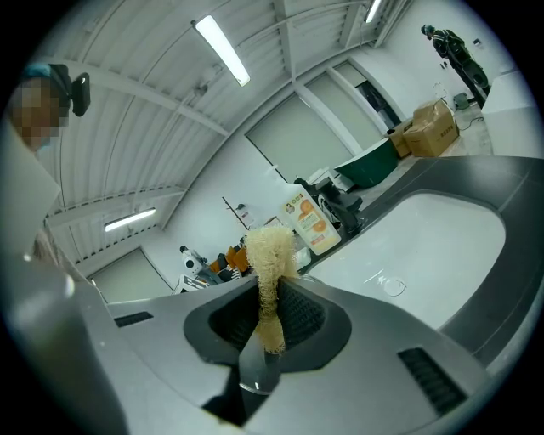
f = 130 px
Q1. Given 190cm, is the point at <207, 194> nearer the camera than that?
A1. nope

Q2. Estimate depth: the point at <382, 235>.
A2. 0.266m

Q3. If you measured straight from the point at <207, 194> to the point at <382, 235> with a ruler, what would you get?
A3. 3.544m

